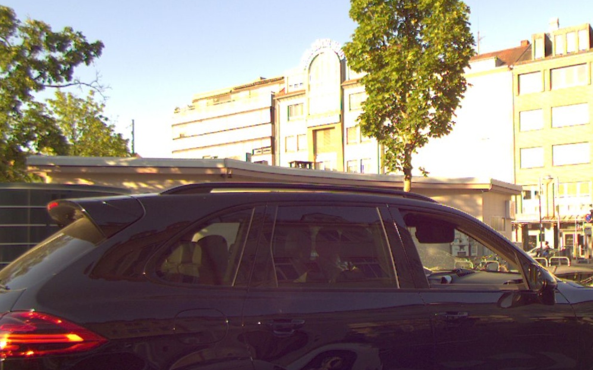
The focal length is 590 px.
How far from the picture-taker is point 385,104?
13378 millimetres

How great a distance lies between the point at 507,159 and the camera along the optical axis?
165ft

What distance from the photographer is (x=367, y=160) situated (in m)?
61.5

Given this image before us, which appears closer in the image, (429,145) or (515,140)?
(515,140)

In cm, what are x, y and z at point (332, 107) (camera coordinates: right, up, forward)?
(388, 767, 6121)

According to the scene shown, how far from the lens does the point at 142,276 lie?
2.52 metres

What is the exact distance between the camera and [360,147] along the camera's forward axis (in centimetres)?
5944

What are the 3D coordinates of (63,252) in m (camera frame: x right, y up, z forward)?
(-0.94, -0.27, 2.50)

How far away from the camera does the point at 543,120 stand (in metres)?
48.6

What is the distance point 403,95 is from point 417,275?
352 inches

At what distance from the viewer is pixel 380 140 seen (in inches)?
478

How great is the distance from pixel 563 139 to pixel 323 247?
4999 centimetres

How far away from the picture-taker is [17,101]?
74.8 feet

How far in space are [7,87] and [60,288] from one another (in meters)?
22.6

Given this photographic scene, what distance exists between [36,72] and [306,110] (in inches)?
1617

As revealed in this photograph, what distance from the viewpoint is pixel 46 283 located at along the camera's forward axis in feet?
7.61

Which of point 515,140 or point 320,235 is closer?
point 320,235

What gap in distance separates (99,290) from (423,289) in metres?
1.66

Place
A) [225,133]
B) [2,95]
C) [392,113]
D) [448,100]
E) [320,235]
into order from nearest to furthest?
[320,235], [448,100], [392,113], [2,95], [225,133]

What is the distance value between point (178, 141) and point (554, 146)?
4676 centimetres

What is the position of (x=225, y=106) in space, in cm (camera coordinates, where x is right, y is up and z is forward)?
(-822, 890, 7195)

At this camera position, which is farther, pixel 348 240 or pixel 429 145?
pixel 429 145

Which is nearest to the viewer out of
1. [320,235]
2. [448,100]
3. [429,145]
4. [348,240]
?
[320,235]
